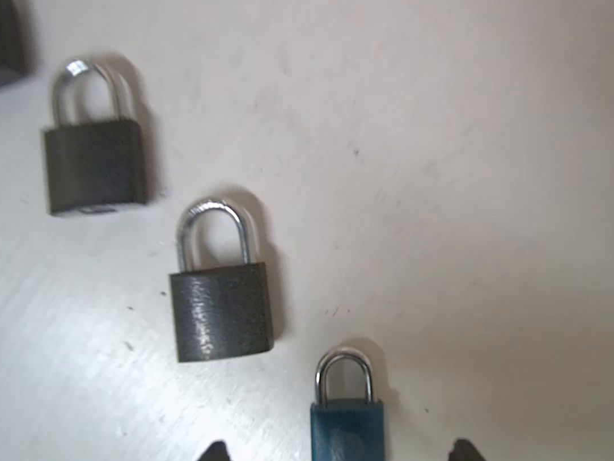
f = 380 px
The length of the smallest padlock seen at (96, 170) is about 5 cm.
The breadth of the smallest padlock seen at (96, 170) is about 3 cm.
